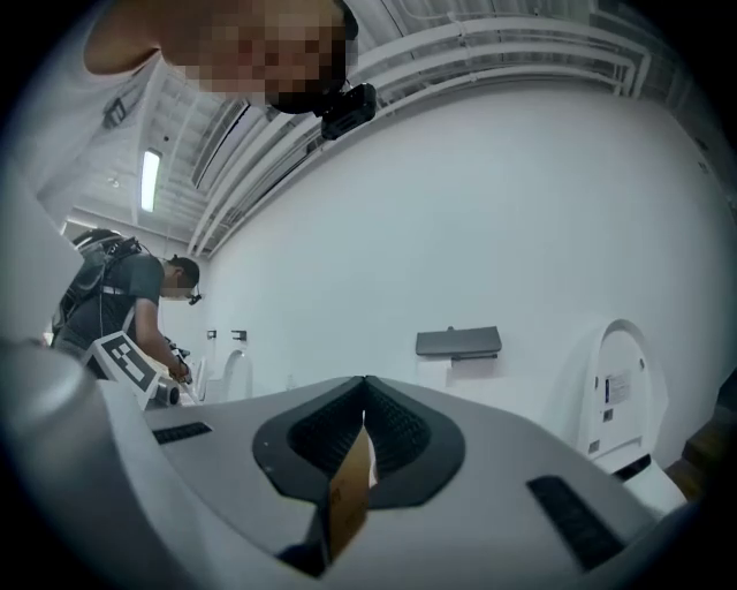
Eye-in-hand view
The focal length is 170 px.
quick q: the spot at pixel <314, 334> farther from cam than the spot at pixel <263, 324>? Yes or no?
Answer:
no
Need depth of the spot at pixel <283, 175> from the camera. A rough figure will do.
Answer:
1497 mm
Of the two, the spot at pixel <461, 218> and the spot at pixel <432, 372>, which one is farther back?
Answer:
the spot at pixel <461, 218>
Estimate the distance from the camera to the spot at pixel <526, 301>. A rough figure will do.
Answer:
506 mm
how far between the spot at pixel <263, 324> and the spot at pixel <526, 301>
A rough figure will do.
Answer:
1660 mm
